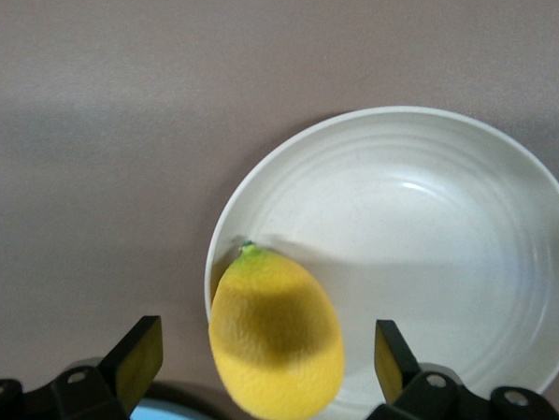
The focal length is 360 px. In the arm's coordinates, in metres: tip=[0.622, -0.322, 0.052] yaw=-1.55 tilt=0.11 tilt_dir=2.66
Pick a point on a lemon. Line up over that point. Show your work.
Lemon: at (273, 330)
Where the gripper would land: (269, 336)
Gap right in the picture ≈ 0.003 m
Gap up in the picture ≈ 0.005 m
Picture right, in the arm's axes = (cos(yaw), sin(yaw)) = (cos(-1.55), sin(-1.55)) = (0.021, -1.000)
Picture up, in the arm's axes = (-sin(yaw), cos(yaw)) = (1.000, 0.021)
Move = gap right · picture right + gap up · picture up = 0.003 · (0.021, -1.000) + 0.005 · (1.000, 0.021) = (0.005, -0.003) m
Goal = tip + move = (0.622, -0.322) + (0.005, -0.003) = (0.627, -0.325) m
Distance to move = √(0.005² + (-0.003)²) = 0.006 m
Lined up before the move (within 0.02 m)? 0.006 < 0.02, so yes
